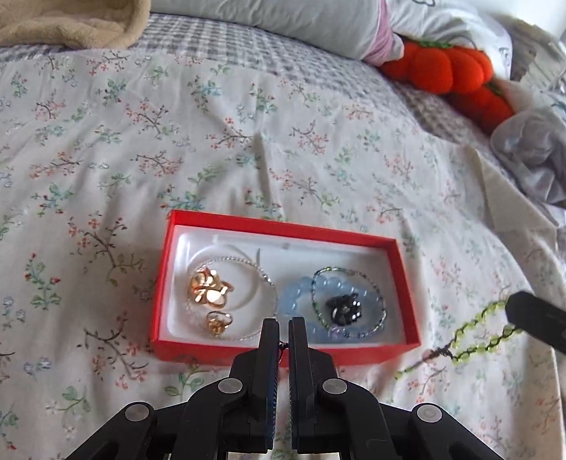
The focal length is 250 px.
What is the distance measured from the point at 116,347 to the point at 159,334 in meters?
0.053

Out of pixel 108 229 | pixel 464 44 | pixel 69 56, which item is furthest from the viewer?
pixel 464 44

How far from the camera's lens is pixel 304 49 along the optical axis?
0.599m

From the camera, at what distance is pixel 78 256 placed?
20.2 centimetres

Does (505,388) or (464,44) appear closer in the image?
(505,388)

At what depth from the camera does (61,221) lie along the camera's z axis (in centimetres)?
21.2

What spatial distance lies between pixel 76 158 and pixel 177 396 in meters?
0.260

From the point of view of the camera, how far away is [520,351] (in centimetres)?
28.2

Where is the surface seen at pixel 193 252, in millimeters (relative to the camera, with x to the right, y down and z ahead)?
(-64, 15, 207)

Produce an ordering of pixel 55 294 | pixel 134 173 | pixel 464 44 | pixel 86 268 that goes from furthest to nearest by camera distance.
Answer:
pixel 464 44
pixel 134 173
pixel 86 268
pixel 55 294

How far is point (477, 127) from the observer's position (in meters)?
0.669

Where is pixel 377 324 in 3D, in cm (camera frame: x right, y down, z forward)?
(6.9, 6.9, 20.1)

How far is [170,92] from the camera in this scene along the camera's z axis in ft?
1.161

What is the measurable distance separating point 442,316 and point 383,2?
2.279ft

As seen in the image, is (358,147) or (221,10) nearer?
(358,147)

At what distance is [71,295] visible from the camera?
18.2 centimetres

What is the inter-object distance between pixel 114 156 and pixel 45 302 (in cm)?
17.7

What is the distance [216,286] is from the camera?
0.194 meters

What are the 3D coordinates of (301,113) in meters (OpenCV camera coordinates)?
(0.027, -0.169, 0.409)

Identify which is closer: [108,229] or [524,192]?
[108,229]

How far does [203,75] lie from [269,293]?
32.3 cm

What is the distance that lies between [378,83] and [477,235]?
42.4 centimetres

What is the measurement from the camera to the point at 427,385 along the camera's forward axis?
22.8 cm
